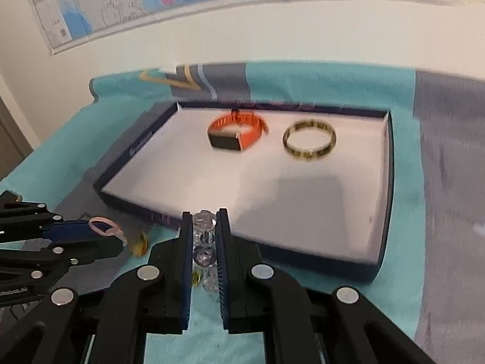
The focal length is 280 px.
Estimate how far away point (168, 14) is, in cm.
43.9
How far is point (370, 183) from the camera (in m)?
0.226
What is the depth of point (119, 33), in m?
0.528
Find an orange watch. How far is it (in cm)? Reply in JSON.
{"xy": [221, 139], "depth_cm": 32.2}
